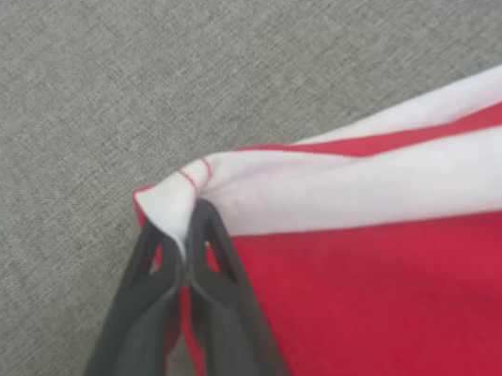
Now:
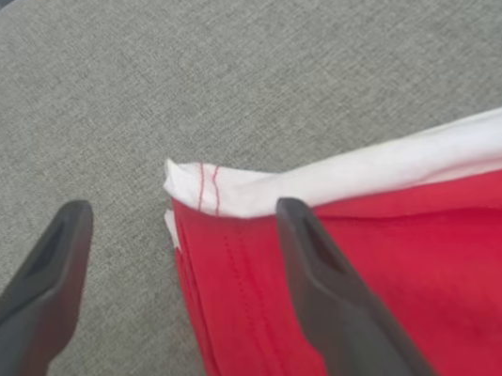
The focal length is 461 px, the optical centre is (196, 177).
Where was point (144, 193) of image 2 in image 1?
[116, 171]
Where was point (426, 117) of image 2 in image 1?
[445, 67]
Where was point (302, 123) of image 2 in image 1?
[300, 80]
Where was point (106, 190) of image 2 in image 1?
[72, 169]
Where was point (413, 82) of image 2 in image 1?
[429, 26]
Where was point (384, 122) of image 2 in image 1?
[396, 76]
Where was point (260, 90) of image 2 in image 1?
[249, 42]
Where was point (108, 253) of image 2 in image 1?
[78, 244]
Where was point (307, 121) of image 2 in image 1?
[306, 77]
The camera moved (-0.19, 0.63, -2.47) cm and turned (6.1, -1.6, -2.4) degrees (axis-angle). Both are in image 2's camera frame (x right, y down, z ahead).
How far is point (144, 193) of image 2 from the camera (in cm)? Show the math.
Match in image 1: (116, 171)
Lens distortion: small
With the camera's turn undone = (116, 171) rotated by (-6.1, 1.6, 2.4) degrees = (128, 217)
Disparity in y = 217 - 193 = 24 px
Pixels from centre = 217 - 177 = 40 px
Depth = (focal length × move down - pixels from centre × move ahead) / disparity = (461 × 0.63 - 40 × (-2.47)) / 24 = (290.43 - (-98.8)) / 24 = 389.23 / 24 = 16.2 cm
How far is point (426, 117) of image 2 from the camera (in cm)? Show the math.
Match in image 1: (445, 67)
Lens distortion: small
With the camera's turn undone = (445, 67) rotated by (-6.1, 1.6, 2.4) degrees = (460, 127)
Disparity in x = 460 - 426 = 34 px
Pixels from centre = 460 - 196 = 264 px
Depth = (focal length × move right - pixels from centre × move ahead) / disparity = (461 × (-0.19) - 264 × (-2.47)) / 34 = (-87.59 - (-652.08)) / 34 = 564.49 / 34 = 16.6 cm
